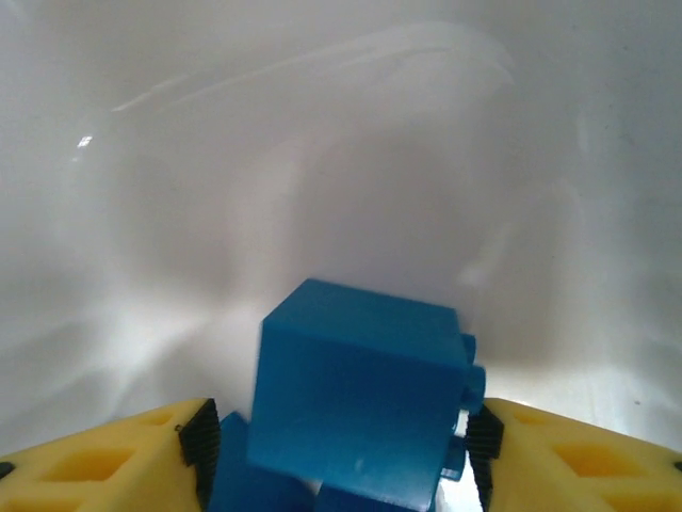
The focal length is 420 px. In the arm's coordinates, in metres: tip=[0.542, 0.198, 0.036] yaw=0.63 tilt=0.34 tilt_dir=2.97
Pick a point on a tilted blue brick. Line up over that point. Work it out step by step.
Tilted blue brick: pixel (358, 411)
Where the gripper would land: (344, 419)
Error right in the image ~ 0.006 m
Error up in the image ~ 0.010 m
Image right, in the arm's axes = (cos(yaw), sin(yaw)) = (cos(0.63), sin(0.63)) = (0.808, 0.589)
Image up, in the arm's axes = (-sin(yaw), cos(yaw)) = (-0.589, 0.808)
Move = error right * image right + error up * image up = 0.006 * (0.808, 0.589) + 0.010 * (-0.589, 0.808) = (-0.001, 0.012) m
New position = tip + move = (0.542, 0.198) + (-0.001, 0.012) = (0.541, 0.210) m
Distance to move = sqrt((-0.001)**2 + 0.012**2) = 0.012 m
Lined up before the move (within 0.02 m)? 0.012 < 0.02, so yes
